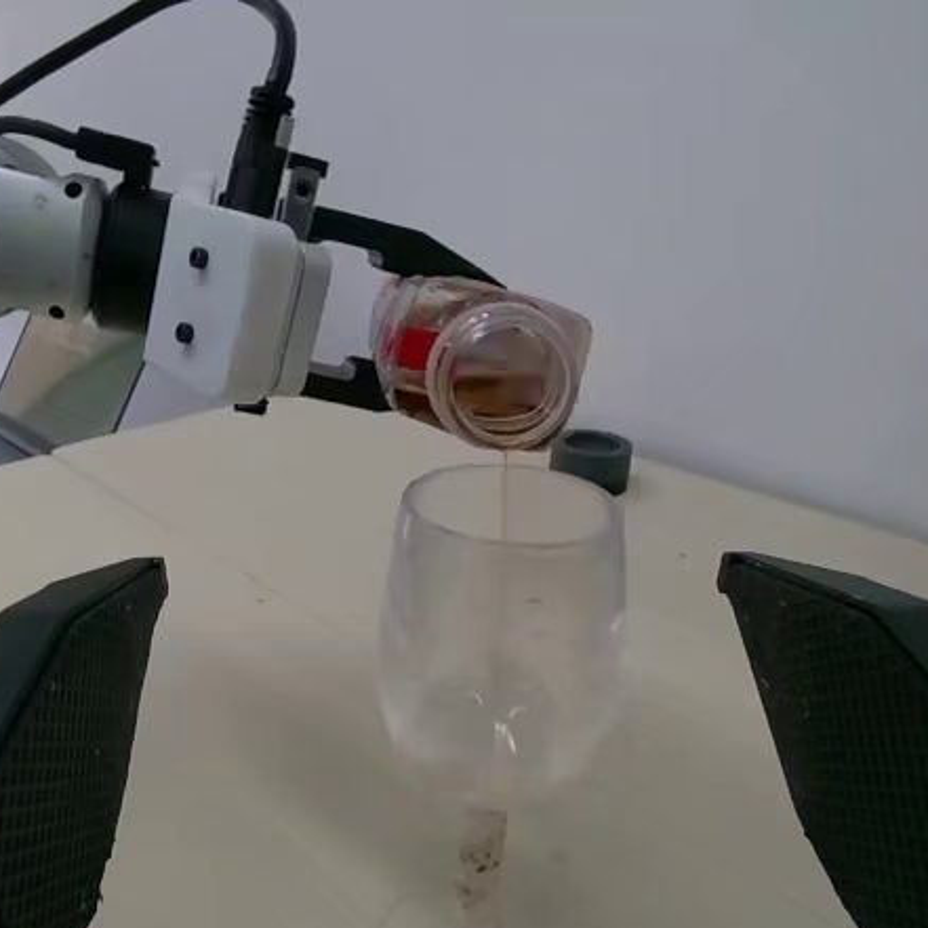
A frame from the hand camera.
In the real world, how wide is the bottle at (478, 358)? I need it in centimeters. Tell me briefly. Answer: Around 4.1 centimeters across.
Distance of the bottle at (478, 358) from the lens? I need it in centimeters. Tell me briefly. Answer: I'd estimate 22.2 centimeters.
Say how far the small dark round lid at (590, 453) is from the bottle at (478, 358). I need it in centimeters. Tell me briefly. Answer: It's about 43.4 centimeters.
